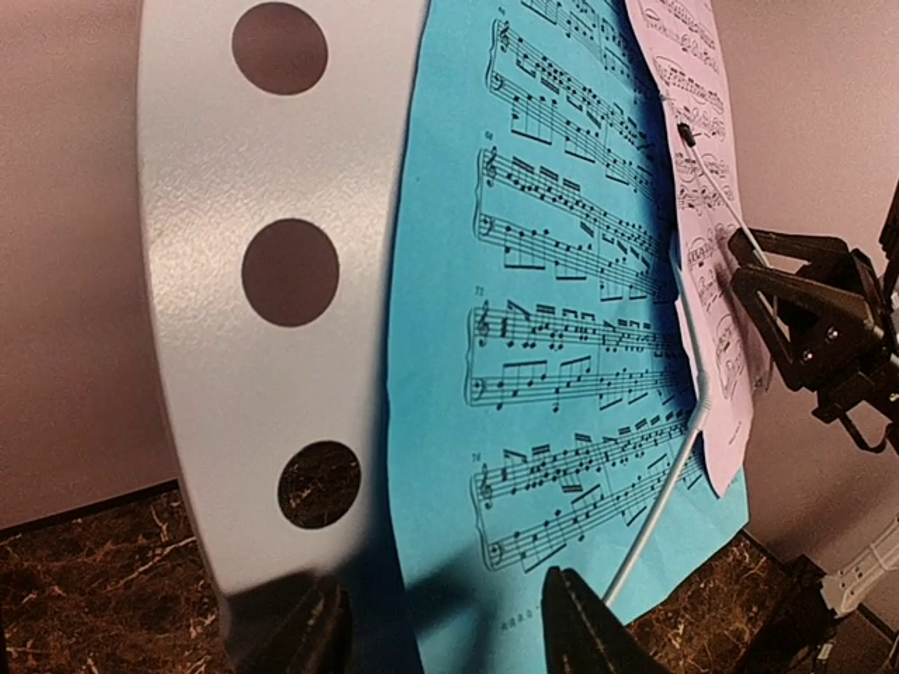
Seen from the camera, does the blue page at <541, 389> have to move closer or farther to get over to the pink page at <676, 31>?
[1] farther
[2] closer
1
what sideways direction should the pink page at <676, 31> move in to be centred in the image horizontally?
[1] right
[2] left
2
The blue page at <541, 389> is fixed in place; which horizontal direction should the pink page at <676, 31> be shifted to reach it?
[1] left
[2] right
1
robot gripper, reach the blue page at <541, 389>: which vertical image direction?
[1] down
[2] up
2
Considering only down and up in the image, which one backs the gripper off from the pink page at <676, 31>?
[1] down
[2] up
1
